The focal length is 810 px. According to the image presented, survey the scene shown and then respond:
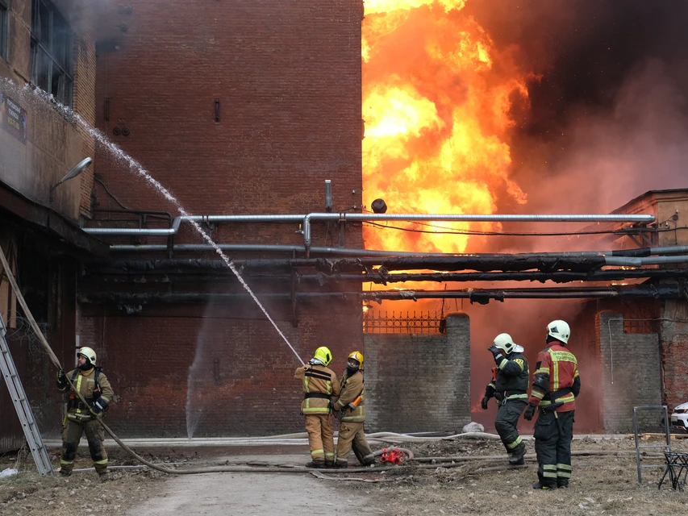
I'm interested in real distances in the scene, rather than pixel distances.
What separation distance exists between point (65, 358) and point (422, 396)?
715 centimetres

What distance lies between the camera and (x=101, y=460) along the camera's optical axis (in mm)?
10250

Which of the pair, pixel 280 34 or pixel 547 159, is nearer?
pixel 280 34

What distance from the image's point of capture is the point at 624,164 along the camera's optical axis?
26.2m

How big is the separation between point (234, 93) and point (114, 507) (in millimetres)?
10951

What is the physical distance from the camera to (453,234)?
738 inches

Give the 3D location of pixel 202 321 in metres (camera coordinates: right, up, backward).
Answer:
(-2.92, -1.30, -16.69)

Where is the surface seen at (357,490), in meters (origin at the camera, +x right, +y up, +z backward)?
(0.16, -2.72, -9.49)

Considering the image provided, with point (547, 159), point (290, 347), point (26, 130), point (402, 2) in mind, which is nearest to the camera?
point (26, 130)

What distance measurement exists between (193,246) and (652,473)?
10.1m

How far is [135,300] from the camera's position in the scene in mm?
16379

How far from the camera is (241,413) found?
1645 cm

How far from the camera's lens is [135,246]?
16410 mm

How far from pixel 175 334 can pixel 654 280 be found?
10.00 metres

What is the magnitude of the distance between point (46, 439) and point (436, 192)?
10354mm

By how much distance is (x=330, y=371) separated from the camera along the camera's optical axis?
11.2m

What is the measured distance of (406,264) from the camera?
1642cm

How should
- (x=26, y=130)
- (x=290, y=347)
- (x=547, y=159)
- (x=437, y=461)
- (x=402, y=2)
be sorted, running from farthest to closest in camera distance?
1. (x=547, y=159)
2. (x=402, y=2)
3. (x=290, y=347)
4. (x=26, y=130)
5. (x=437, y=461)

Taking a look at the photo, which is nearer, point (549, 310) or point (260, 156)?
point (260, 156)

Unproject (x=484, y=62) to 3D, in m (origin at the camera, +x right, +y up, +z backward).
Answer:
(3.75, 5.22, -21.74)

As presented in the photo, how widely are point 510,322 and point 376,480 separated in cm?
1235

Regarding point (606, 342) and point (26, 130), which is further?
point (606, 342)

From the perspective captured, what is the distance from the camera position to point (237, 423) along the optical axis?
16.4 meters
